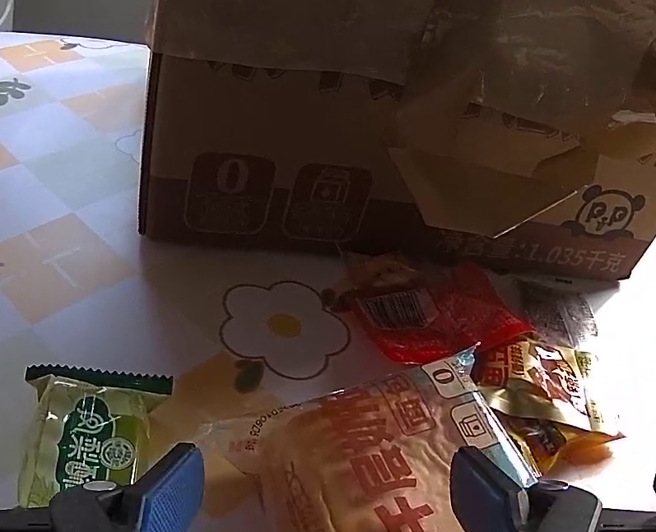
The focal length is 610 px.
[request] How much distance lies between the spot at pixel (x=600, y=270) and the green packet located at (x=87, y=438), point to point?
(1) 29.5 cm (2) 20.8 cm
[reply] (1)
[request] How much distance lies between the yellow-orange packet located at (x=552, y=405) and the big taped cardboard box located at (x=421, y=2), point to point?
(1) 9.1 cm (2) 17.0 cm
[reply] (2)
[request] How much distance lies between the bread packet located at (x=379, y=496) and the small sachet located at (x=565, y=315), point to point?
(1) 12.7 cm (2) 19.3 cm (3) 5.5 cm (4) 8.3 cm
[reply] (2)
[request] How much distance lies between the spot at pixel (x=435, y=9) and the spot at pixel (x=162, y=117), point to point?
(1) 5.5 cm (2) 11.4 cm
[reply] (2)
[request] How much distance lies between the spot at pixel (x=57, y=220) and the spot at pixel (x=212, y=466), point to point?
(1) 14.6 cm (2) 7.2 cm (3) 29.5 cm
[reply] (1)
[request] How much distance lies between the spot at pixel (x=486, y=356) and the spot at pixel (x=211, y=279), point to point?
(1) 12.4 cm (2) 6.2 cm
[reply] (1)
